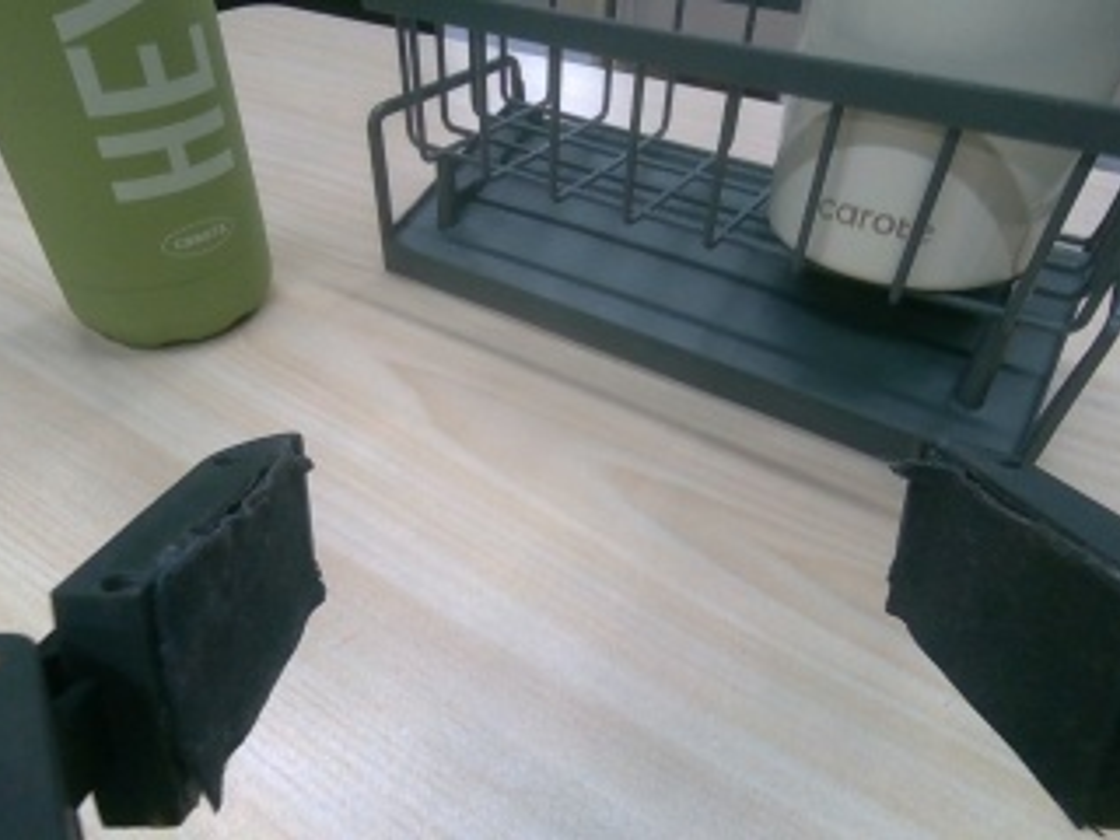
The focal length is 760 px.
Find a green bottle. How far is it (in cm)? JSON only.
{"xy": [99, 78], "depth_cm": 20.1}
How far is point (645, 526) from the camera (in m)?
0.205
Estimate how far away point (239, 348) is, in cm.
26.3
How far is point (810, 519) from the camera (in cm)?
20.8
